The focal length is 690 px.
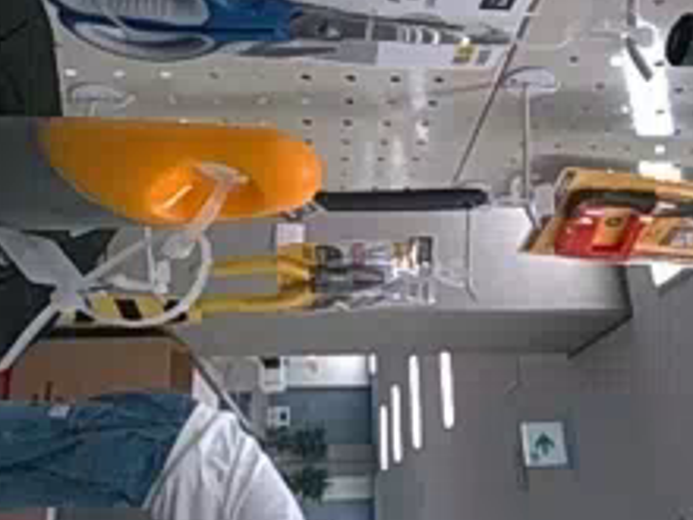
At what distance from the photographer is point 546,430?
360.0cm

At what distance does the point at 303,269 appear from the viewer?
0.569 meters

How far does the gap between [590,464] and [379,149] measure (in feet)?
9.705

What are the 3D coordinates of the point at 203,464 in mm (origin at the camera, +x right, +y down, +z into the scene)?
(-345, 498, 1719)

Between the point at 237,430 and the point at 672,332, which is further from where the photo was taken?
the point at 672,332

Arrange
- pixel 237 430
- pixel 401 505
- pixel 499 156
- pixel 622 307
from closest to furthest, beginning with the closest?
1. pixel 499 156
2. pixel 237 430
3. pixel 622 307
4. pixel 401 505

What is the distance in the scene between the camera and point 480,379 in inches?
170.07

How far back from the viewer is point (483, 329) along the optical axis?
3.139 metres

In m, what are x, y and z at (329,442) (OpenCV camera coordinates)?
(-0.122, 1.398, 5.340)

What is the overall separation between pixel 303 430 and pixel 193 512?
12.146ft

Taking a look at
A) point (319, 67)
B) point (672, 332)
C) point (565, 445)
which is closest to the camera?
point (319, 67)

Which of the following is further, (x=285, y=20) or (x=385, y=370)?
(x=385, y=370)

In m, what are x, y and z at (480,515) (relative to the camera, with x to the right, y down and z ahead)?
(0.822, 1.557, 4.196)

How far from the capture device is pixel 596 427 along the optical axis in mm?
3042

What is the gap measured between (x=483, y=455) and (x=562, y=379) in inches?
37.89

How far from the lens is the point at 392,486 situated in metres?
5.305

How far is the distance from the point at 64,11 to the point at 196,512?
5.349ft

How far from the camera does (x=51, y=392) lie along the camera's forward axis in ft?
9.309

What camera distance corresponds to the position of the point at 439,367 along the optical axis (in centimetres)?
487.2

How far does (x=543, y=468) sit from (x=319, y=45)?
3.688m

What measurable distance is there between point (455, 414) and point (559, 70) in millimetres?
4406

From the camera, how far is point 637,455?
2641 millimetres

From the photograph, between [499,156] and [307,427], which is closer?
[499,156]
